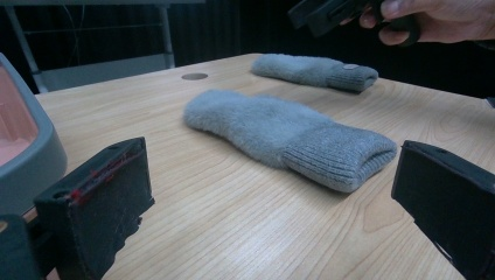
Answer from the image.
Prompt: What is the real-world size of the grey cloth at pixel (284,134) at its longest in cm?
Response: Physically, the grey cloth at pixel (284,134) is about 21.0 centimetres in length.

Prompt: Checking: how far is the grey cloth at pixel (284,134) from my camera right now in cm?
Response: By my estimate, the grey cloth at pixel (284,134) is 23.0 centimetres from the camera.

